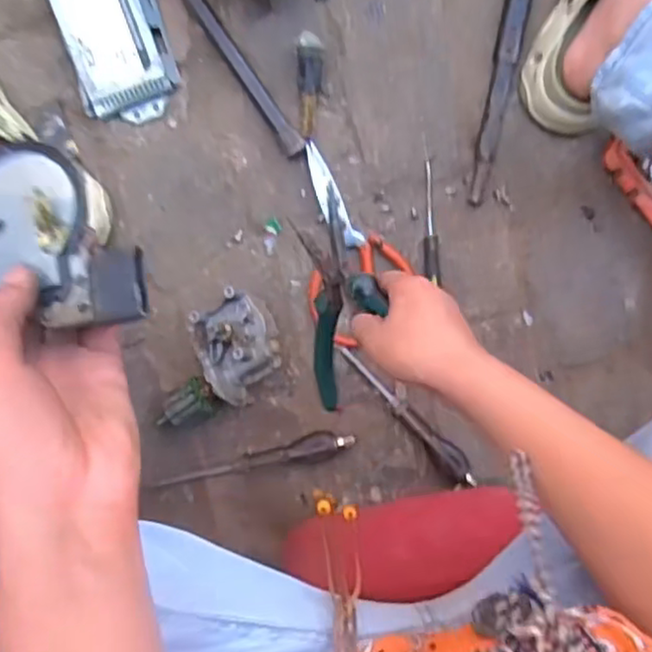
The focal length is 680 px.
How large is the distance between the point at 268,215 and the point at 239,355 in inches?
5.62

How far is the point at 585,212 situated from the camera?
0.682m

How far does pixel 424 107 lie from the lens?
0.658 m

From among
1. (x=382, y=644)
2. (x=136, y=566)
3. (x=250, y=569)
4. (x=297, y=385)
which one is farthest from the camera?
(x=297, y=385)

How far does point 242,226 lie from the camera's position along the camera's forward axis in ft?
2.214

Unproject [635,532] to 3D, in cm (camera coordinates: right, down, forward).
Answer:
(14.5, 9.7, 32.2)

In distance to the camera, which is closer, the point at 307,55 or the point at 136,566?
the point at 136,566

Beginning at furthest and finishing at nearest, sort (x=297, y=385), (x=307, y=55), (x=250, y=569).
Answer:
(x=297, y=385) → (x=307, y=55) → (x=250, y=569)

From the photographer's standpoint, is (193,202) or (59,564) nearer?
(59,564)

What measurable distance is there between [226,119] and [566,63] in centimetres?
31.8

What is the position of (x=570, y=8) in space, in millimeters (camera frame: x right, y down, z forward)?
(216, -280, 602)

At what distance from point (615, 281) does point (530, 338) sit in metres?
0.101

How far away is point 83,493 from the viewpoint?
0.887 ft

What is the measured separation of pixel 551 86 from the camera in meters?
0.623

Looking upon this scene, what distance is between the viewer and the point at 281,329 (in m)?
0.695

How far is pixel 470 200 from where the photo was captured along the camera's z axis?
2.223ft

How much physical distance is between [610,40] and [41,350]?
0.519 m

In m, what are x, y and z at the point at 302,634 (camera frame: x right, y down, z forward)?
(-0.013, 0.173, 0.384)

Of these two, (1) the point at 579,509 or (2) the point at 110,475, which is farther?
(1) the point at 579,509

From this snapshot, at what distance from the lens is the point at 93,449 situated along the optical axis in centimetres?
28.1

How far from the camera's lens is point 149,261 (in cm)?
68.0

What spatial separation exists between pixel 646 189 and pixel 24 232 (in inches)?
22.53

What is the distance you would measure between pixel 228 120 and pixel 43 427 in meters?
0.469
